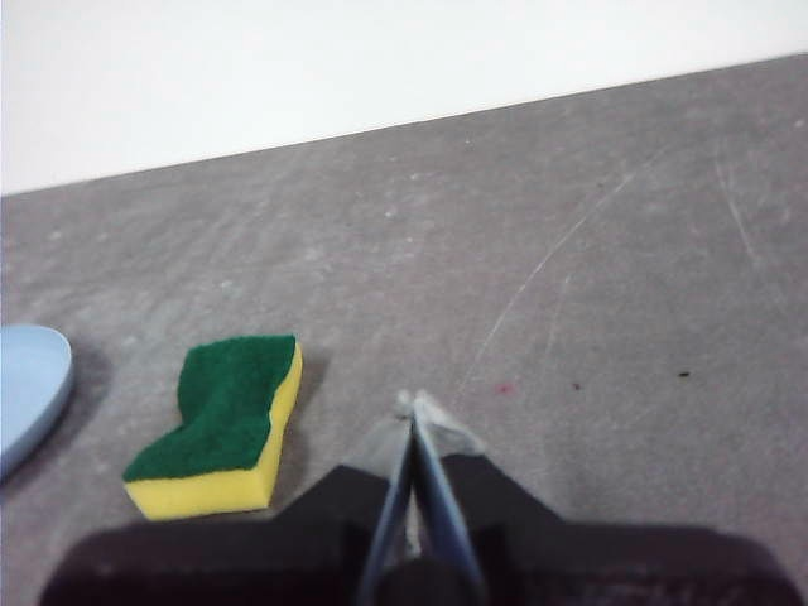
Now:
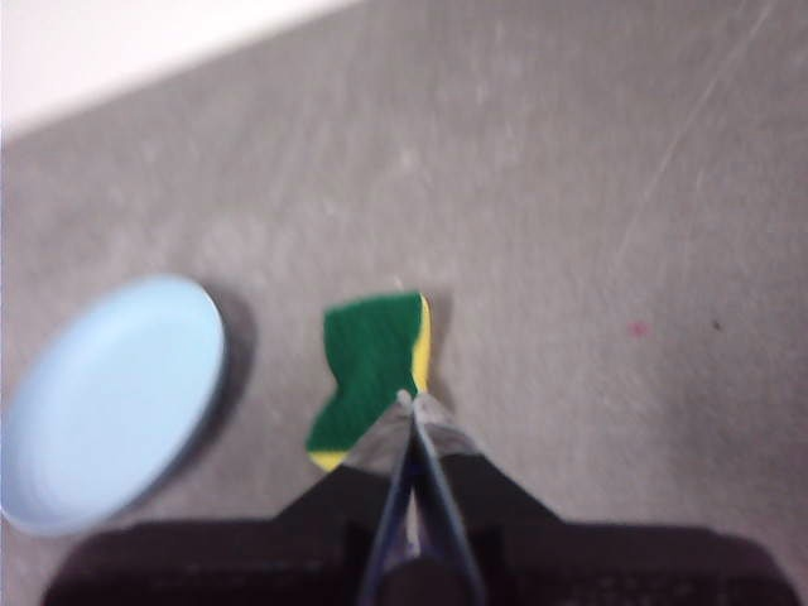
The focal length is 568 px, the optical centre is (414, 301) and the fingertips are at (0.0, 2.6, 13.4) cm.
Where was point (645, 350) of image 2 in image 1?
[509, 405]
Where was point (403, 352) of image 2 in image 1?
[264, 388]
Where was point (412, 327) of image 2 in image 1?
[280, 362]
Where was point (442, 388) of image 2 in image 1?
[300, 438]
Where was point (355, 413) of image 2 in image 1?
[193, 442]
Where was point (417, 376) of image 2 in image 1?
[275, 415]
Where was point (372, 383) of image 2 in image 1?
[222, 412]
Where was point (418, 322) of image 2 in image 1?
[288, 360]
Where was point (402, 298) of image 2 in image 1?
[275, 338]
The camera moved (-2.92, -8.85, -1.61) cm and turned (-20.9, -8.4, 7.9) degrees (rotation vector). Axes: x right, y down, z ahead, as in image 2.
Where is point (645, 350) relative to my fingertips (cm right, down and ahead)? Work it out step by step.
Same point in image 1: (509, 405)
Lens distortion: small
Corrected for the turn = (509, 405) rotated by (20.9, 8.4, -7.9) degrees = (598, 175)
Disparity in y = 175 - 350 = -175 px
Pixels from centre = 175 - 301 = -126 px
Depth = (focal length * move down - pixels from centre * move ahead) / disparity = (568 * (-8.85) - (-126) * (-1.61)) / (-175) = (-5026.8 - 202.86) / (-175) = -5229.66 / (-175) = 29.9 cm
Right of the camera = (x - centre x) * depth / focal length = (645 - 414) * 29.9 / 568 = 12.2 cm
Down from the camera = (y - centre y) * depth / focal length = (350 - 301) * 29.9 / 568 = 2.6 cm
From the fingertips = (right, down, depth) - fingertips = (12.2, 2.6, 29.9) - (0.0, 2.6, 13.4) = (12.2, 0.0, 16.5) cm
Between the fingers? no
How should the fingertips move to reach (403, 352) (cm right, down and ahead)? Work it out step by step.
Same point in image 1: (264, 388)
Lens distortion: small
Corrected for the turn = (264, 388) rotated by (20.9, 8.4, -7.9) degrees = (349, 193)
Disparity in y = 193 - 352 = -159 px
Pixels from centre = 193 - 301 = -108 px
Depth = (focal length * move down - pixels from centre * move ahead) / disparity = (568 * (-8.85) - (-108) * (-1.61)) / (-159) = (-5026.8 - 173.88) / (-159) = -5200.68 / (-159) = 32.7 cm
Right of the camera = (x - centre x) * depth / focal length = (403 - 414) * 32.7 / 568 = -0.6 cm
Down from the camera = (y - centre y) * depth / focal length = (352 - 301) * 32.7 / 568 = 2.9 cm
From the fingertips = (right, down, depth) - fingertips = (-0.6, 2.9, 32.7) - (0.0, 2.6, 13.4) = (-0.6, 0.3, 19.3) cm
Between the fingers? no
